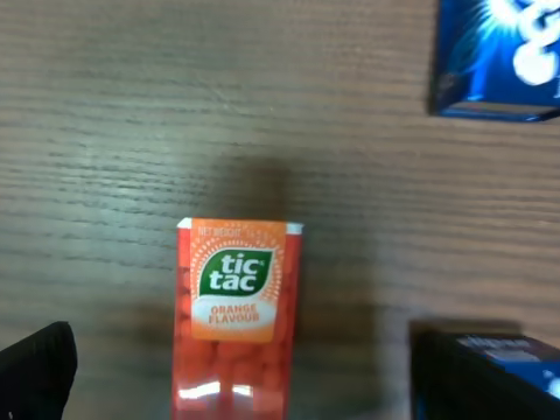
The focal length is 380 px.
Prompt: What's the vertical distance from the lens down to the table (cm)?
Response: 13.0

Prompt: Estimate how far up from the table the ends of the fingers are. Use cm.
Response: 3.4

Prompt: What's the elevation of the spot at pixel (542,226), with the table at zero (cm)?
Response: 0.0

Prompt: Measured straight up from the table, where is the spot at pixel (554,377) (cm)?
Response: 2.8

